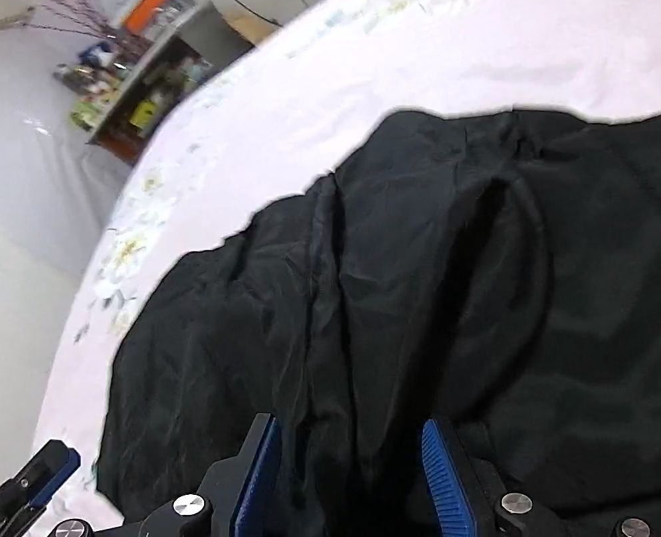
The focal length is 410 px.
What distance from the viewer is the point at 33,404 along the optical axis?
3.409 ft

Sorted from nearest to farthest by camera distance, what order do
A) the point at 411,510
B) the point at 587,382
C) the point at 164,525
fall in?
the point at 164,525 < the point at 587,382 < the point at 411,510

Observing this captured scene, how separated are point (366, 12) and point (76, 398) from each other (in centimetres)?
76.3

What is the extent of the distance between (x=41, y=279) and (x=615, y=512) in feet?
5.30

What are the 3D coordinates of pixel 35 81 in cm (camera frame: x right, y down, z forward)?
(-138.9, -93.6, 142.9)

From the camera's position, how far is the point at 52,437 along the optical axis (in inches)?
19.41

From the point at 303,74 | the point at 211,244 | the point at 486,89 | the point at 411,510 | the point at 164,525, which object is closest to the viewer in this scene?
the point at 164,525

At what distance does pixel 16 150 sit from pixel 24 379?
928 millimetres

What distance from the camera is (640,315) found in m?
0.12

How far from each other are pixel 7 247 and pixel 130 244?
37.48 inches

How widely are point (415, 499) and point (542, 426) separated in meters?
0.06

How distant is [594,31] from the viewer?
0.835 feet

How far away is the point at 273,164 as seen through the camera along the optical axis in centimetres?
47.7

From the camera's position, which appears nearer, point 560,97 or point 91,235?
point 560,97

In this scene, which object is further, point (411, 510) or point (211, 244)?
point (211, 244)

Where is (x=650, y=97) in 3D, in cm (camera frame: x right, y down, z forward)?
(20.6, -12.2, 19.3)

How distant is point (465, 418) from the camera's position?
0.476ft

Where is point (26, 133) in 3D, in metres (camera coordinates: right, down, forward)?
(-1.292, -0.625, 1.338)

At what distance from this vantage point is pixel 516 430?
13.3cm

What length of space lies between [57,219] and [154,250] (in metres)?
1.14

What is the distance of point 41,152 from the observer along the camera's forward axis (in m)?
1.38

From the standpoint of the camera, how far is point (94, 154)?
1.60 metres

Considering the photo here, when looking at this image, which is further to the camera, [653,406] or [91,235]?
[91,235]
